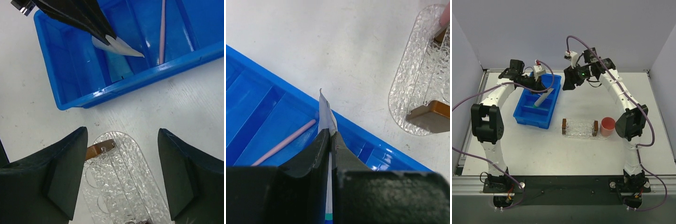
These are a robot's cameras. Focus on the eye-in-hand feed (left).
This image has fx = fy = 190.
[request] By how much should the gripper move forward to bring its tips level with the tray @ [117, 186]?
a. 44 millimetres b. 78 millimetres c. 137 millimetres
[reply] a
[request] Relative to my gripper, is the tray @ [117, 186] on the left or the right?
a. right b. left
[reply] b
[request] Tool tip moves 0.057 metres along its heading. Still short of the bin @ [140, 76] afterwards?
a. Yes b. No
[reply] a
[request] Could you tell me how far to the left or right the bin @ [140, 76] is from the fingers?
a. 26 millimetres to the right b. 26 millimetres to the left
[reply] a
